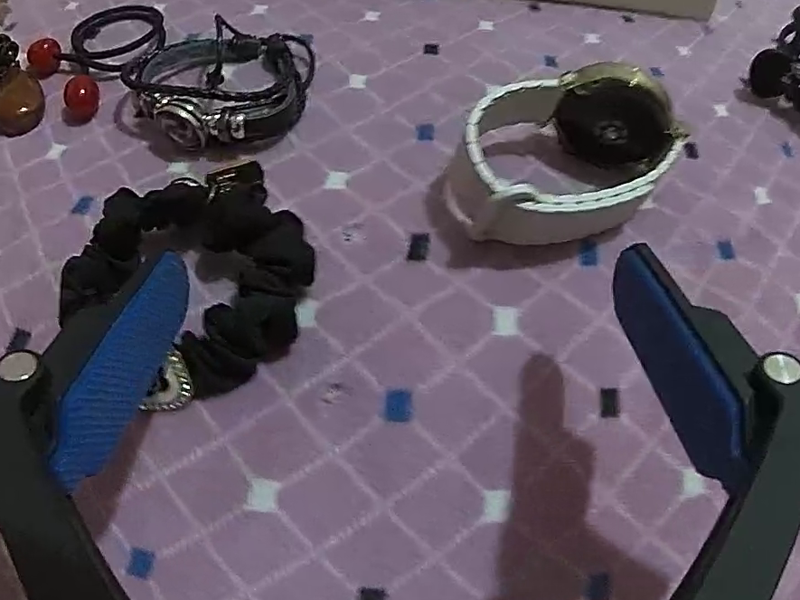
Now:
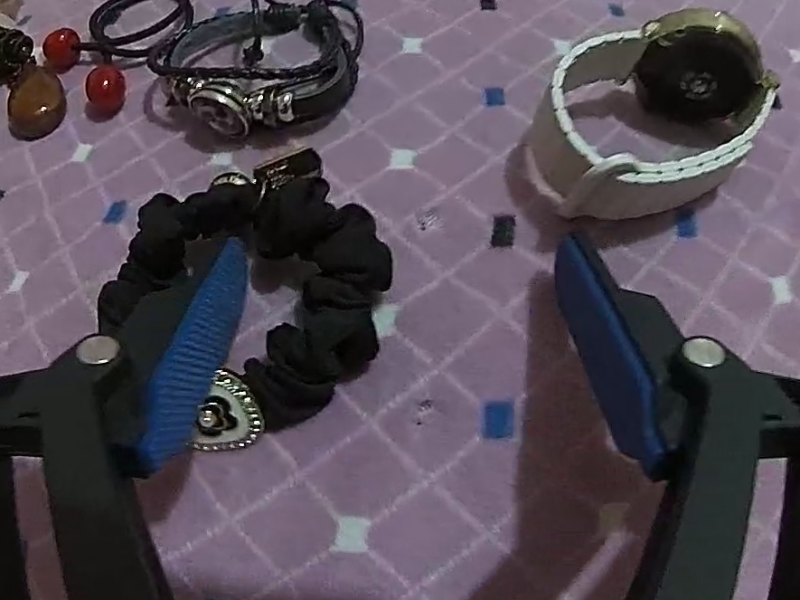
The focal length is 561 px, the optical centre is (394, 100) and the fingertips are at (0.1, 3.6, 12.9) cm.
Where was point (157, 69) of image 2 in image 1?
[129, 83]
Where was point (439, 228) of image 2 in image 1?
[362, 240]
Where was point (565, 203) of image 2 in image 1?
[474, 226]
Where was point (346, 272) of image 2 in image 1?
[275, 264]
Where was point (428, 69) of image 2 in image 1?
[368, 103]
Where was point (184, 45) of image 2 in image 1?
[155, 64]
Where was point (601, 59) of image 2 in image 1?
[520, 103]
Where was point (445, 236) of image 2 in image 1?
[366, 247]
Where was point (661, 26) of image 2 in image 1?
[578, 77]
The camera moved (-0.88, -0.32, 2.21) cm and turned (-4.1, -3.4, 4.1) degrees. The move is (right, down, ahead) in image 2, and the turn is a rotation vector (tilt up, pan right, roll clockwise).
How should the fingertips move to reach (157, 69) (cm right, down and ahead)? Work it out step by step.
Match in image 1: (129, 83)
Lens distortion: too large to triangulate
Depth by eye ≈ 17.1 cm
Right of the camera ≈ -7.7 cm
Down from the camera ≈ -1.0 cm
Offset = (right, down, depth) - fingertips = (-7.7, -1.0, 17.1) - (0.1, 3.6, 12.9) = (-7.8, -4.6, 4.2) cm
Between the fingers? no
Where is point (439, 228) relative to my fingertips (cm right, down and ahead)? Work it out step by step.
Match in image 1: (362, 240)
Lens distortion: small
Corrected for the turn = (362, 240) rotated by (4.1, 3.4, -4.1) degrees = (404, 199)
Parallax in x = 404 - 439 = -35 px
Pixels from centre = 404 - 394 = 10 px
Depth = (focal length * move right - pixels from centre * move ahead) / parallax = (561 * (-0.88) - 10 * 2.21) / (-35) = (-493.68 - 22.1) / (-35) = -515.78 / (-35) = 14.7 cm
Right of the camera = (x - centre x) * depth / focal length = (439 - 394) * 14.7 / 561 = 1.2 cm
Down from the camera = (y - centre y) * depth / focal length = (228 - 100) * 14.7 / 561 = 3.4 cm
Offset = (right, down, depth) - fingertips = (1.2, 3.4, 14.7) - (0.1, 3.6, 12.9) = (1.1, -0.2, 1.8) cm
Between the fingers? no
